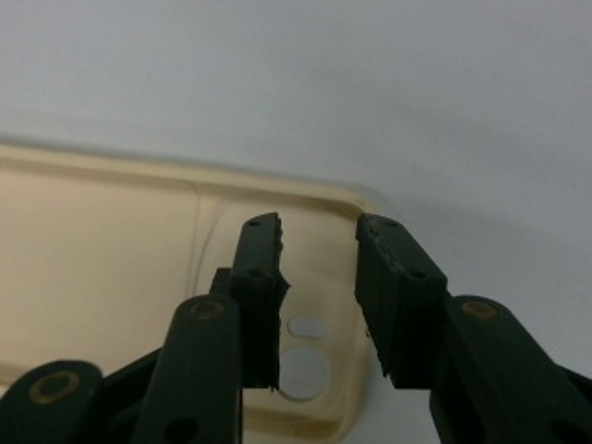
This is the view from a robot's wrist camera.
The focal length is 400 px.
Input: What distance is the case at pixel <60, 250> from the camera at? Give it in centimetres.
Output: 13 centimetres.
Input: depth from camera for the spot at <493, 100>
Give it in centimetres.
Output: 13 centimetres.
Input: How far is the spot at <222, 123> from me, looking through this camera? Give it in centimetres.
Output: 13 centimetres.
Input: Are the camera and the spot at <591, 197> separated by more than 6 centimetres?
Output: Yes.
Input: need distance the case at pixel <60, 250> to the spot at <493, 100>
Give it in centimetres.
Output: 15 centimetres.
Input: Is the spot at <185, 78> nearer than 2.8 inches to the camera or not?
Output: No.
